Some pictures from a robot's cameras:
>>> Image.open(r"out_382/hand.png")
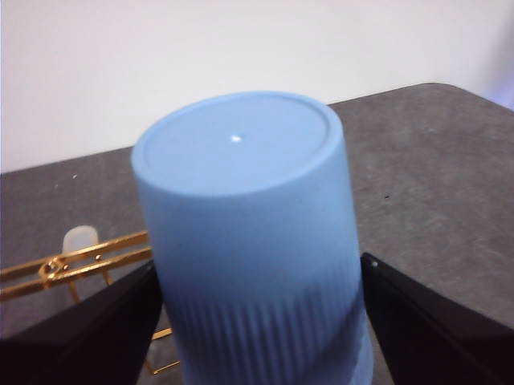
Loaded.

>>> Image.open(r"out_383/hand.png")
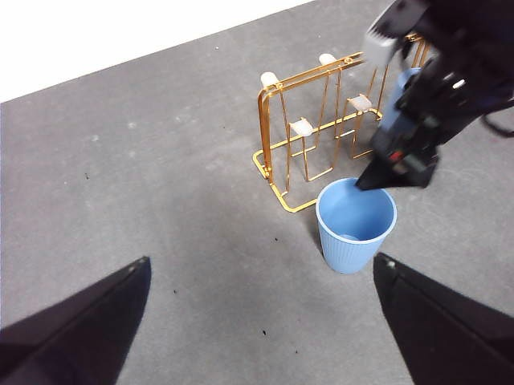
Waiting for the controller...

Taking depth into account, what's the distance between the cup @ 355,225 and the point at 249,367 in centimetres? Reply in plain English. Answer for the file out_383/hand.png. Taking depth into account, the cup @ 355,225 and the point at 249,367 are 21.1 cm apart.
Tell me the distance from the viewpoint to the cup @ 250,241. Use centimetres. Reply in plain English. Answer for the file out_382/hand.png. The distance from the camera to the cup @ 250,241 is 8.4 cm.
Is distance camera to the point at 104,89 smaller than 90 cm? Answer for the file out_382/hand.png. Yes
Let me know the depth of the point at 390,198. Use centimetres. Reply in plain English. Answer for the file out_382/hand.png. In camera coordinates, the point at 390,198 has a depth of 50.5 cm.
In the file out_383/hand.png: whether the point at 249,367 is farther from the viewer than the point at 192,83 No
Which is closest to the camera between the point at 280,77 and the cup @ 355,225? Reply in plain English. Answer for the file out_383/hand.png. Comparing the point at 280,77 with the cup @ 355,225, the nearer to the camera is the cup @ 355,225.
